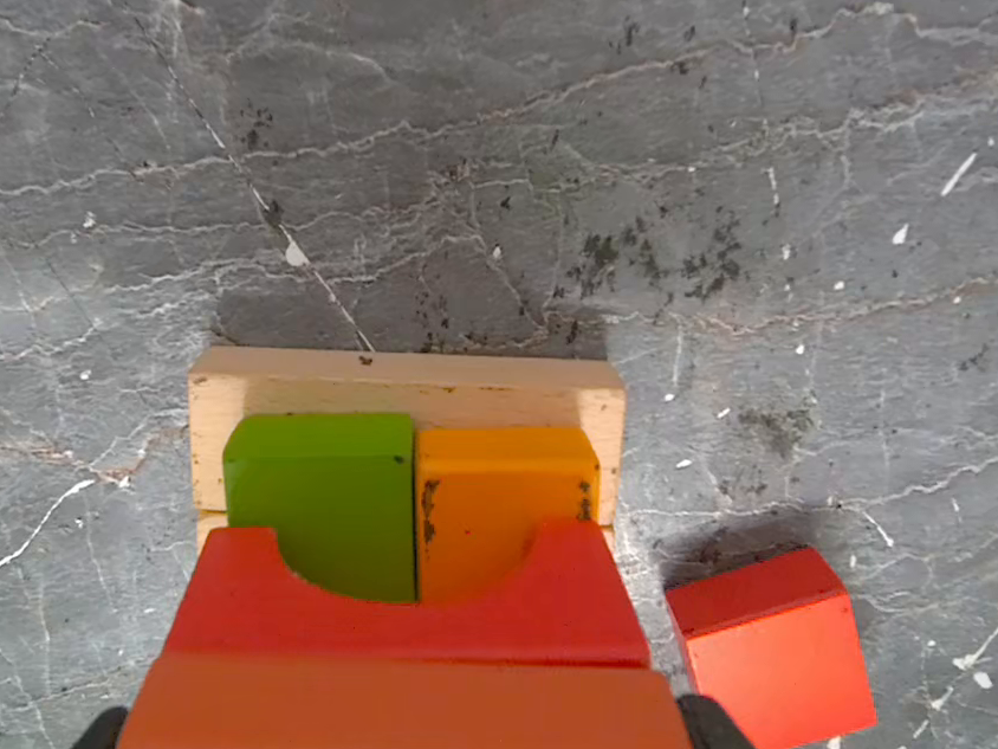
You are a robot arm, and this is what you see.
**Question:** Is the red-orange block near (769, 631) narrower than 5 centimeters or not?
**Answer:** yes

**Question:** Moving the green bar near (311, 473) horizontally to reach the red-orange block near (769, 631): right or left?
**Answer:** right

**Question:** Hey, in this wrist-cam shot, is the red-orange block near (769, 631) down or up from the green bar near (311, 473)?
**Answer:** down

